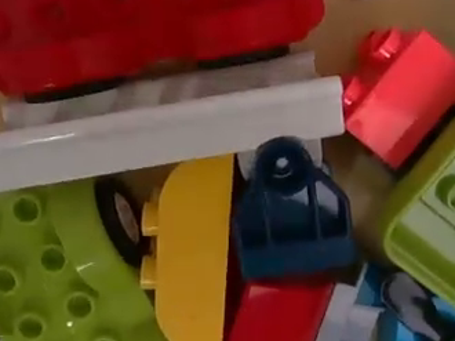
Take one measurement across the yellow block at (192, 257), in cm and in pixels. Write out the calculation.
Real size ≈ 2.0 cm
Endpoints: (154, 255), (227, 259)
Size in the image = √((227 - 154)² + (259 - 255)²) = 73 px
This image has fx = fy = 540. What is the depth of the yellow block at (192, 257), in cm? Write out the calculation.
Depth = focal length × real size / size in the image = 540 × 2.0 / 73 = 14.8 cm
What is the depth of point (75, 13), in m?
0.139
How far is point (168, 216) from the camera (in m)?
0.147
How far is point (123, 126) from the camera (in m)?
0.133
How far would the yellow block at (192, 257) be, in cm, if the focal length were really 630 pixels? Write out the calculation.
Depth = focal length × real size / size in the image = 630 × 2.0 / 73 = 17.3 cm
